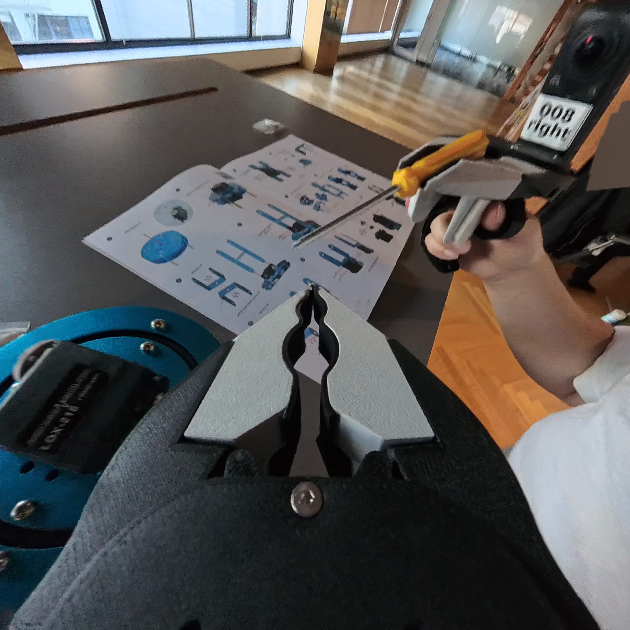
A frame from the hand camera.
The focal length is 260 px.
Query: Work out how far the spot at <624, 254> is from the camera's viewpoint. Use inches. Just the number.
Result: 81
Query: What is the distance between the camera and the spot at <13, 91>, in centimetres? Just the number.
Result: 40
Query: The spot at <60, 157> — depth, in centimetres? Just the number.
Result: 33
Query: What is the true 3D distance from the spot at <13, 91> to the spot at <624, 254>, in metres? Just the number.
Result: 3.30
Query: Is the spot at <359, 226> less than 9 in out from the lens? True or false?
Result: false
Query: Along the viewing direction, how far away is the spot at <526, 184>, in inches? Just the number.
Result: 6
